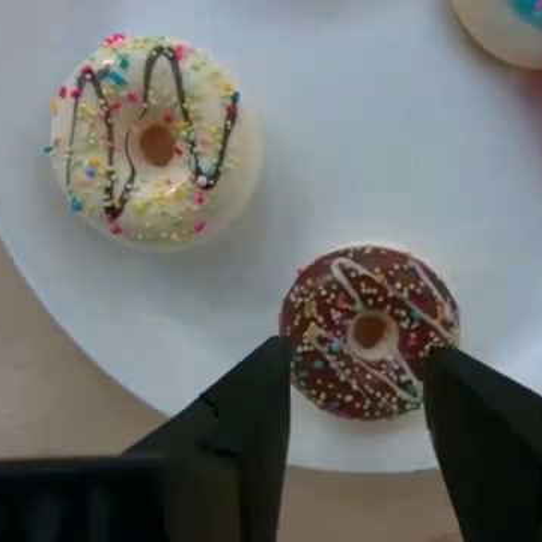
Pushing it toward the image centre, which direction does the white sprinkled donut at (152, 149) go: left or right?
Right
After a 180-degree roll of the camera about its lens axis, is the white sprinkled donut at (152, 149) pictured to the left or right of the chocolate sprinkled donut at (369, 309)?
Right
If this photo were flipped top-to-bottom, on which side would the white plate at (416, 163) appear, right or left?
Right
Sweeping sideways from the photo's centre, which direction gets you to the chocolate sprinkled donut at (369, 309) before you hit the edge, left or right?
Right
